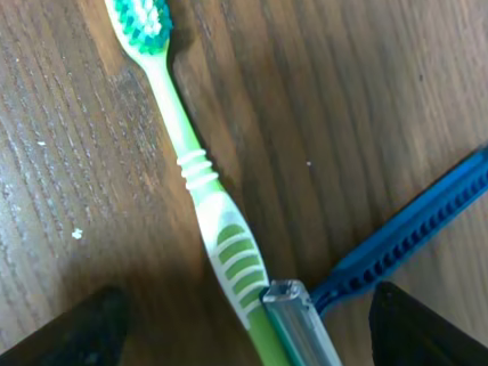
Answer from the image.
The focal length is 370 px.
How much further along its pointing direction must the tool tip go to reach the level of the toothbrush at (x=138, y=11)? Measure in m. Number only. 0.024
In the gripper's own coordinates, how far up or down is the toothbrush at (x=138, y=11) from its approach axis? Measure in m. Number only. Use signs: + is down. -0.068
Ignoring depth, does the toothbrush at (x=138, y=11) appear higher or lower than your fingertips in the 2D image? higher
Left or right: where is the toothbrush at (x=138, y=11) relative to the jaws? left
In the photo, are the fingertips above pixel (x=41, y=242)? no
